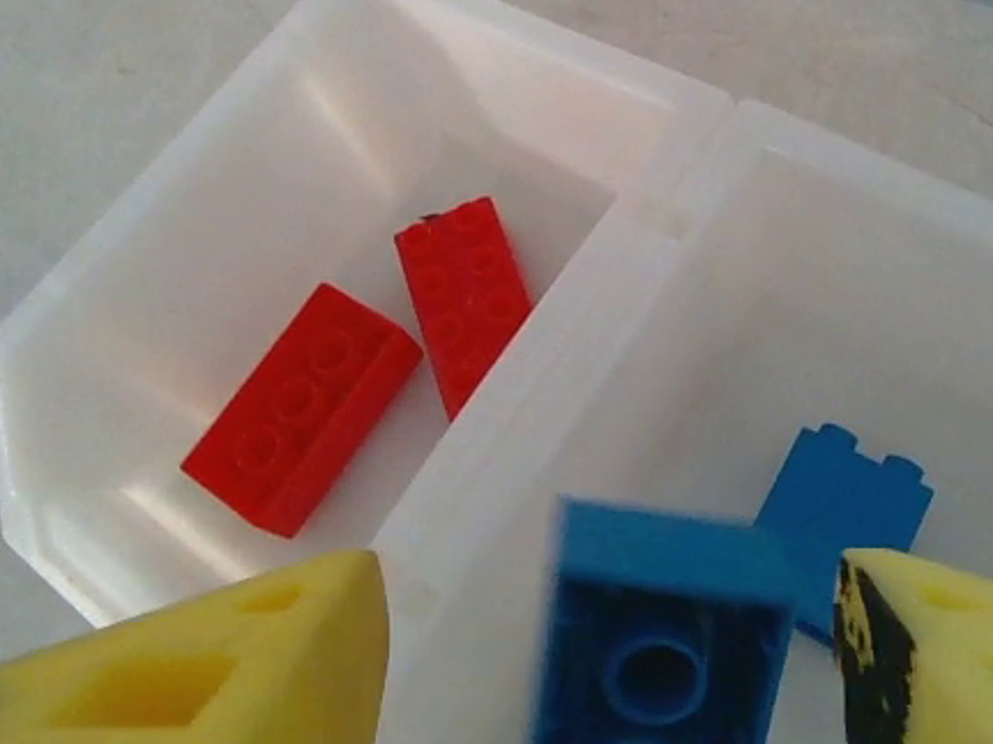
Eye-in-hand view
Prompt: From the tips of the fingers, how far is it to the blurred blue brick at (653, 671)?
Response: 0.8 centimetres

